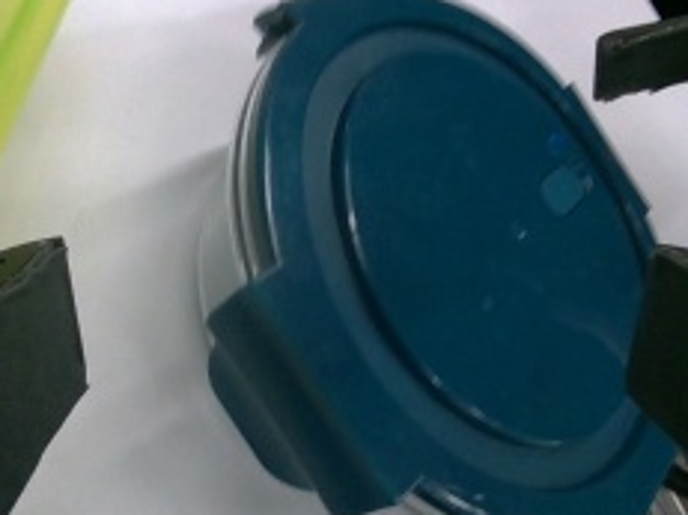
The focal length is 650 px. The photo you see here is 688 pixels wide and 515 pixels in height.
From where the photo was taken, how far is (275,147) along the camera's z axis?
0.134 meters

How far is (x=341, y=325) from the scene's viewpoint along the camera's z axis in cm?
12.6

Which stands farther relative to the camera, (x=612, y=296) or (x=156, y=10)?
(x=156, y=10)

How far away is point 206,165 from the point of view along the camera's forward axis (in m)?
0.206

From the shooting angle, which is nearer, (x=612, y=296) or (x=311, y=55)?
(x=311, y=55)

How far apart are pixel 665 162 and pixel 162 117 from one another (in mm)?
320

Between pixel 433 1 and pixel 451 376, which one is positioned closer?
pixel 451 376

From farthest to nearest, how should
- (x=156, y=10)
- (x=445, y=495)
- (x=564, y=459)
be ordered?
(x=156, y=10), (x=564, y=459), (x=445, y=495)

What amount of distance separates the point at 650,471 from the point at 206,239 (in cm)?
13.3

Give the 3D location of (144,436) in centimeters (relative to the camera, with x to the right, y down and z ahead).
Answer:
(-5.2, 4.6, 16.2)

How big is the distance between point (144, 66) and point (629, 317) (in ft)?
0.542

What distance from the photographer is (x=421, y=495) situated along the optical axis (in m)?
0.125

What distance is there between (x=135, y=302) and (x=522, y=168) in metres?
0.113

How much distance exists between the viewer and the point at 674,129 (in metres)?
0.427

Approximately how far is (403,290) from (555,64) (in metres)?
0.279

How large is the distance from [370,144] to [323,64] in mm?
22

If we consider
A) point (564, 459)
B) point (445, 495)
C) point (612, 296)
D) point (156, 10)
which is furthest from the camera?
point (156, 10)

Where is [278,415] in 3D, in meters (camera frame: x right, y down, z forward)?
(-0.013, 0.031, 0.125)

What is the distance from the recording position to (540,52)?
365 millimetres

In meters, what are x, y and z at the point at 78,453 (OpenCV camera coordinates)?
(-0.064, 0.048, 0.151)

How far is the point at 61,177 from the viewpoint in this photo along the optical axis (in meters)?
0.175

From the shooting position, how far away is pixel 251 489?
0.174 metres

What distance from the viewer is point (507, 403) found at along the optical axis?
0.472 feet
